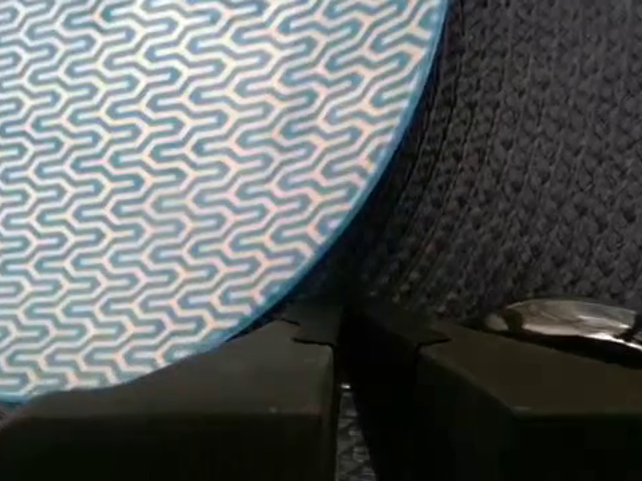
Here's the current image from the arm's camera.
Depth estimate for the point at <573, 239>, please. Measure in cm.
Depth: 10.9 cm.
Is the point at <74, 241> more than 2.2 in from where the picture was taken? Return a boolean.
true
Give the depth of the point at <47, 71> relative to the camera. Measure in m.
I'd estimate 0.127 m.
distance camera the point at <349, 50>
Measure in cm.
Roughly 10.4 cm.
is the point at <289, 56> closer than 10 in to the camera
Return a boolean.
true
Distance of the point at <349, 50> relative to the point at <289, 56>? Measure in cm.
My estimate is 1.5 cm.
